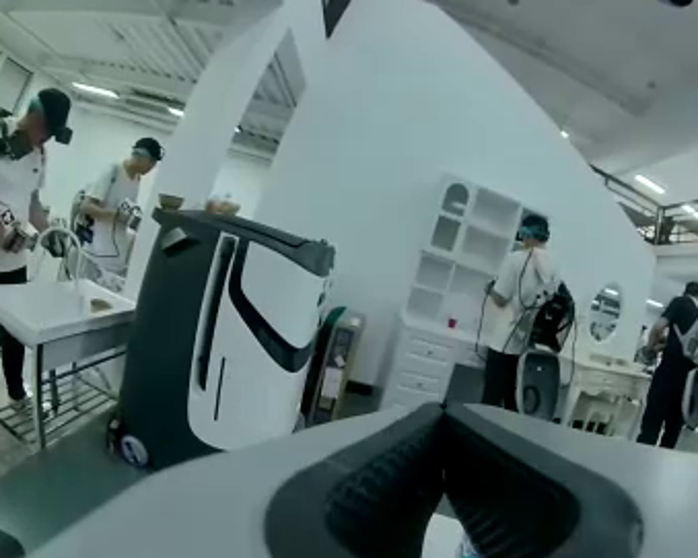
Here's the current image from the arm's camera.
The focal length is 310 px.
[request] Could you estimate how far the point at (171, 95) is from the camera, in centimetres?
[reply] 389.0 cm
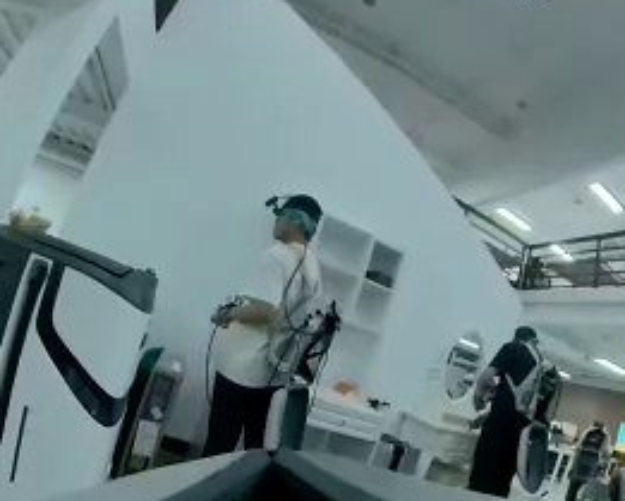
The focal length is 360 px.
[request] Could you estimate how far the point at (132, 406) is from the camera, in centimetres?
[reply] 153.7 cm
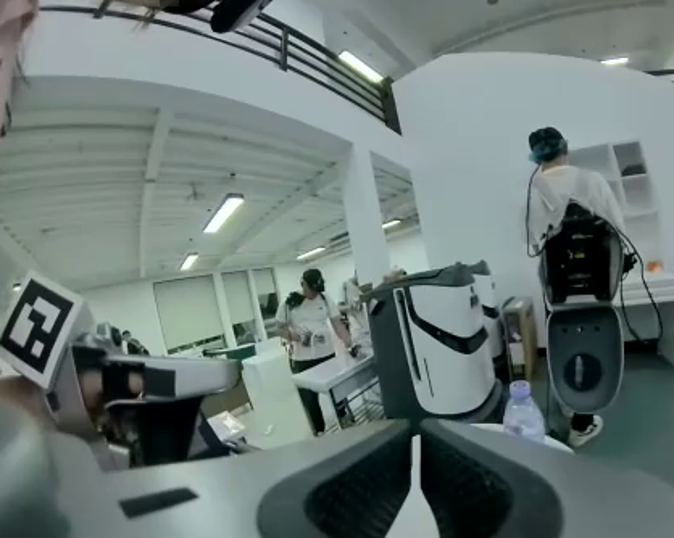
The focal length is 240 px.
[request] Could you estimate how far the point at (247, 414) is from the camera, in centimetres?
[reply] 301.0 cm
